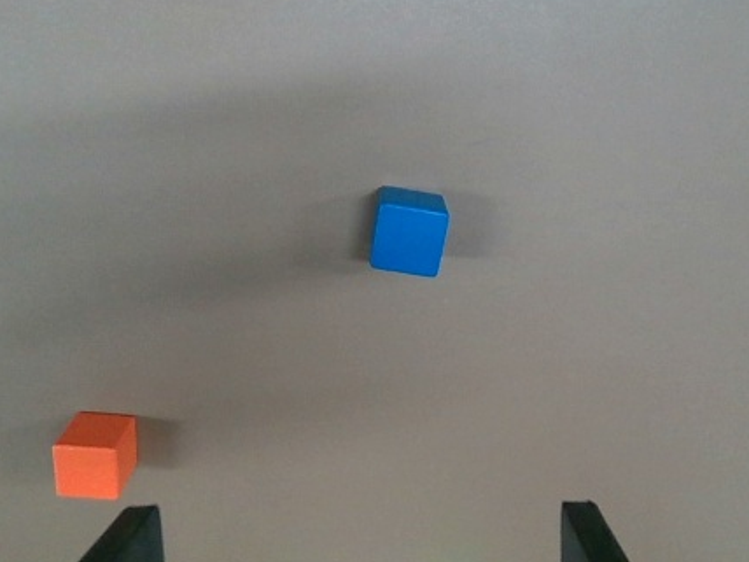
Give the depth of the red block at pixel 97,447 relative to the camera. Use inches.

around 21.0 in

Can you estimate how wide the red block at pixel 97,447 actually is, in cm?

around 6.5 cm

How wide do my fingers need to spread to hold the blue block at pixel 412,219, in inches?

around 1.9 in

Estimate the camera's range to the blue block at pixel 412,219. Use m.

around 0.475 m

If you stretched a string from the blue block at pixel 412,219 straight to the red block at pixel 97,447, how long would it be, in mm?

around 310 mm

